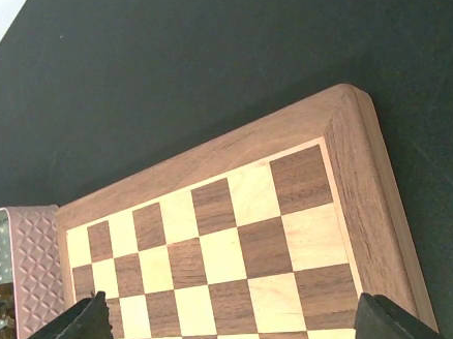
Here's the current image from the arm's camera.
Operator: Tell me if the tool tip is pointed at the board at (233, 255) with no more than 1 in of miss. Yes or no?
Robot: no
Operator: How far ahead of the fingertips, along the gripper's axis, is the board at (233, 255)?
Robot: Roughly 0.119 m.
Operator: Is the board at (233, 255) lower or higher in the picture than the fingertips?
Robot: Higher.
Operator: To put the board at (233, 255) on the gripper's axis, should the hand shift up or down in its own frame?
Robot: Down.
